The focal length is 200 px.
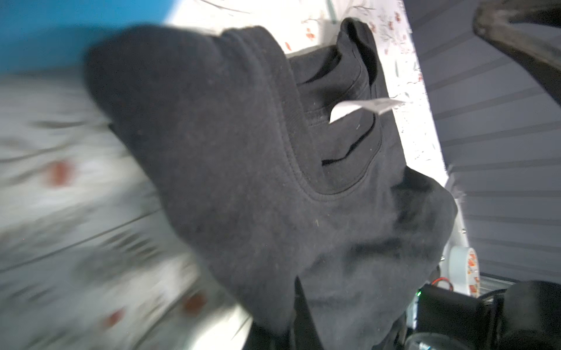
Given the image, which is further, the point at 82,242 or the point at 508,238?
the point at 508,238

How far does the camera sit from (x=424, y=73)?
1.273 feet

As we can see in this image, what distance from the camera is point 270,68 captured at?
0.331 feet

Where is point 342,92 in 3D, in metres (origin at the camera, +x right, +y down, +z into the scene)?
(0.049, -0.061, 0.155)

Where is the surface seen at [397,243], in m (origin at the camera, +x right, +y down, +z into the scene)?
(0.101, 0.055, 0.170)

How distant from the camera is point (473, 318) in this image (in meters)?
0.19

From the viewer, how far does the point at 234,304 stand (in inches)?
4.55

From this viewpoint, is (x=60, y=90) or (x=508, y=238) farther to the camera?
(x=508, y=238)

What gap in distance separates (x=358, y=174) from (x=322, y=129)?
44 mm

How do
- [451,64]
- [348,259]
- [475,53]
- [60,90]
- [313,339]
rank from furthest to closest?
[451,64], [475,53], [348,259], [60,90], [313,339]

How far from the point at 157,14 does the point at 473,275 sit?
562 mm

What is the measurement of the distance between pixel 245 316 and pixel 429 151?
1.190 feet

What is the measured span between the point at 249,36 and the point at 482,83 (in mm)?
447

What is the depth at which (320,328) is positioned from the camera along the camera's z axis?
0.12 metres

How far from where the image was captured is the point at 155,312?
93 mm

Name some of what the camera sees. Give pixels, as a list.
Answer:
- black shirt (273,182)

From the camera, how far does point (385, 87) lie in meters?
0.23

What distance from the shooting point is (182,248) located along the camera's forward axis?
0.334 feet
